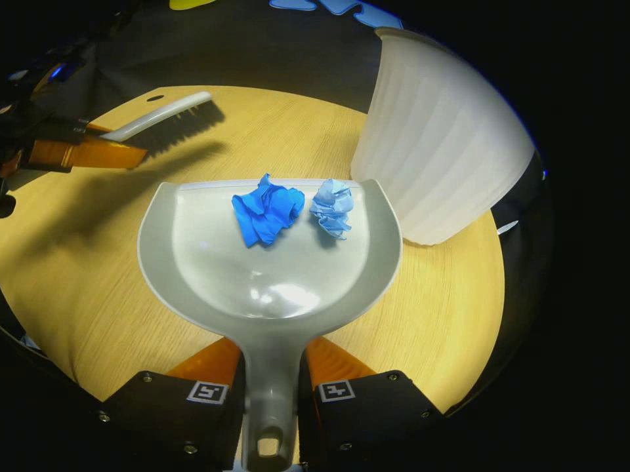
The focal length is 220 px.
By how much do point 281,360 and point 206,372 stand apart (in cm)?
4.3

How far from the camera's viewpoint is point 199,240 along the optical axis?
0.508 ft

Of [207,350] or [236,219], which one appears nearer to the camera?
[207,350]

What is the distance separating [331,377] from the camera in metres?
0.080

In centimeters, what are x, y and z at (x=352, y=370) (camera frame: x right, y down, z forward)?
(2.3, 7.6, 8.6)

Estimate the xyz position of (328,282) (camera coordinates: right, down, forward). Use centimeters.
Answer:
(1.1, 4.1, 16.1)

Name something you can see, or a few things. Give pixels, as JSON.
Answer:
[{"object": "worktop", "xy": [74, 263]}]

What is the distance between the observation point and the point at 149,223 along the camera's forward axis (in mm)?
128

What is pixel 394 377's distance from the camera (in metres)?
0.071

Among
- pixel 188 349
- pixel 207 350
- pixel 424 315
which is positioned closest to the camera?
pixel 207 350

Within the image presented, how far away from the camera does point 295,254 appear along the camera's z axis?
0.167 m

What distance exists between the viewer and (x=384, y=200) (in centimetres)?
17.8

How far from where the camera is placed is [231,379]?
71 millimetres

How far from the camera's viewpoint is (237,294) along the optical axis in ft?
0.468

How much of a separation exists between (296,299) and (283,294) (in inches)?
0.43

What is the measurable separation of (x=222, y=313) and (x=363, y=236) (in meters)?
0.135

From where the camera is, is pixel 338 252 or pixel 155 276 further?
pixel 338 252

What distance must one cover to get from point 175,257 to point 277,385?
132 mm
